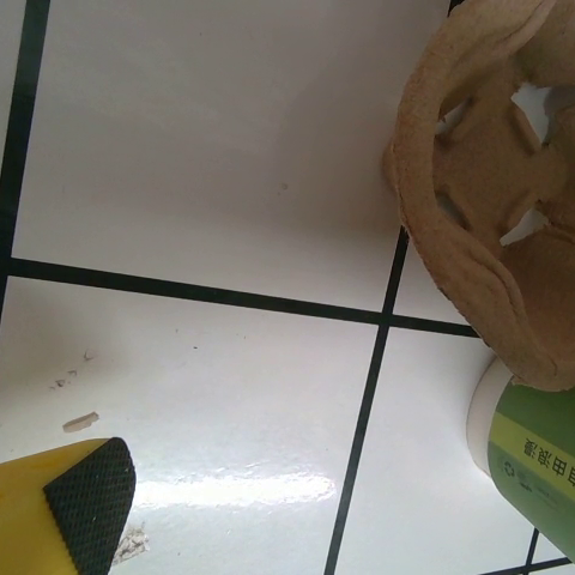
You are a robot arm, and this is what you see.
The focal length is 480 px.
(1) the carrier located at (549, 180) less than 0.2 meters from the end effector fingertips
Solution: yes
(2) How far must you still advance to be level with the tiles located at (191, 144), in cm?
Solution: around 4.9 centimeters
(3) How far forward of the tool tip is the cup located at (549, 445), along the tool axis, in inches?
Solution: around 1.4 inches
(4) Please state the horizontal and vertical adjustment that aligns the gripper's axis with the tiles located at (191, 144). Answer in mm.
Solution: left 41 millimeters, up 53 millimeters
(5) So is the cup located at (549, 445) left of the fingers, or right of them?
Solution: right
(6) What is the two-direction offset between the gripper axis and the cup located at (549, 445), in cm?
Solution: right 5.5 centimeters, down 2.9 centimeters
